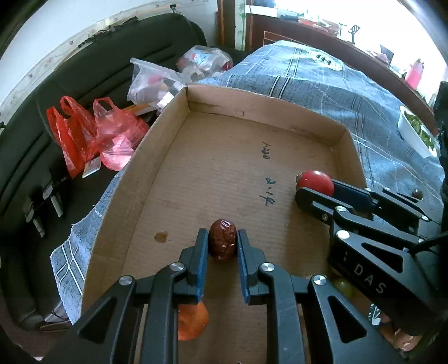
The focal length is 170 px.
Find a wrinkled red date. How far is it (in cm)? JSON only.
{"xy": [223, 239], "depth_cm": 11.2}
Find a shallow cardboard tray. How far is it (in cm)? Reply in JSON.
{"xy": [179, 174], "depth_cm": 15.3}
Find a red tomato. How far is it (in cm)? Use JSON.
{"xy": [316, 181], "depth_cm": 12.8}
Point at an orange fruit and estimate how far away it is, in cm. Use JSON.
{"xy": [193, 322], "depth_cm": 7.9}
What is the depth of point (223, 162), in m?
0.162
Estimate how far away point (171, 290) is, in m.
0.063
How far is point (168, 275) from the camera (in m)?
0.071
